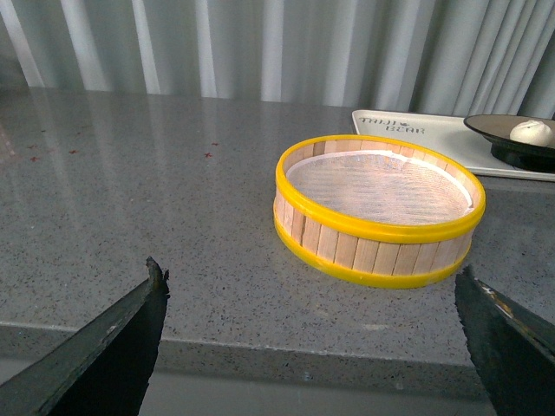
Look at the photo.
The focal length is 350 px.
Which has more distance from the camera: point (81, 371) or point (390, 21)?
point (390, 21)
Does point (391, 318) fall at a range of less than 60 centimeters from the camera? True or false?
true
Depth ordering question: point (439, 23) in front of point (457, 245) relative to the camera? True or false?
false
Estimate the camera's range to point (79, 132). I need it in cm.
around 61.3 centimeters
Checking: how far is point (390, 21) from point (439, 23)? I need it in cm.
around 10.1 centimeters
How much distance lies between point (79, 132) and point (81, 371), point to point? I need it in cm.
around 65.9 centimeters
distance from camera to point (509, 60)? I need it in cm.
around 72.0 centimeters
